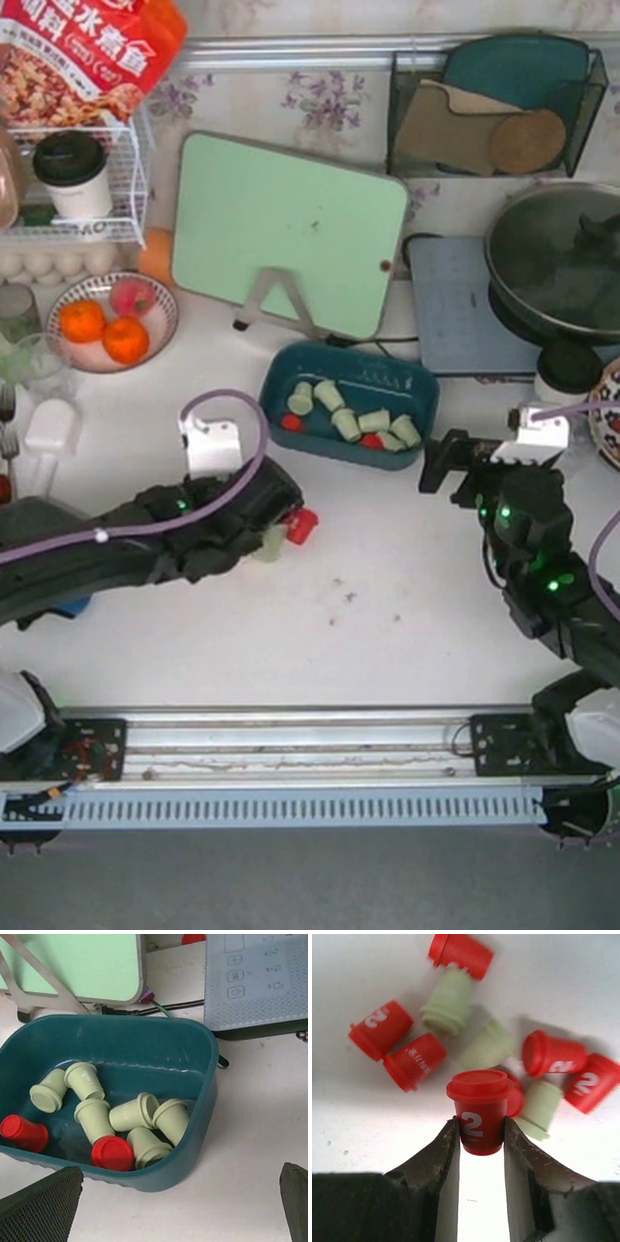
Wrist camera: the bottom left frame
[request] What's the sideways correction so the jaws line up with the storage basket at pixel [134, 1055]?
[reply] About 4.6 centimeters to the left.
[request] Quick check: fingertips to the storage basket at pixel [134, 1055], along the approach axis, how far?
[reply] The storage basket at pixel [134, 1055]: 23.3 centimeters.
